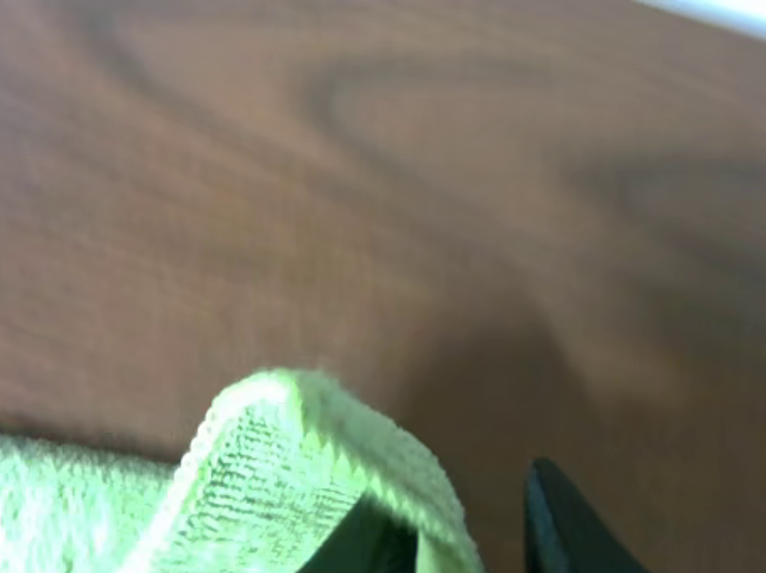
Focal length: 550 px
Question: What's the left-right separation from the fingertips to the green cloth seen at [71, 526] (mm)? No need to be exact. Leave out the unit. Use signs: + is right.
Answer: -92

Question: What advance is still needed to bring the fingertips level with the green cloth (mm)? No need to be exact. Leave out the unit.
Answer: 22

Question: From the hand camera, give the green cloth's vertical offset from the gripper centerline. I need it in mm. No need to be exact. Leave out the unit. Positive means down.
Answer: 30

